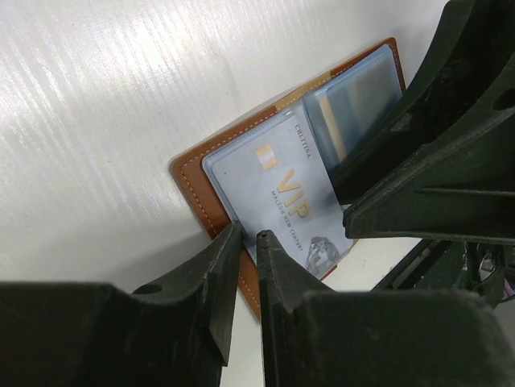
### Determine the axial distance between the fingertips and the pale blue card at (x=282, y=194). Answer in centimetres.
around 2.1 cm

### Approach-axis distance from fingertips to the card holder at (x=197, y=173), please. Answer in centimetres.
around 1.6 cm

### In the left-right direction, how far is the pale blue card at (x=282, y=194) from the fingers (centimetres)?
1.8 cm right

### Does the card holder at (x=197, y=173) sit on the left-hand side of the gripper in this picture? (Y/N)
Y

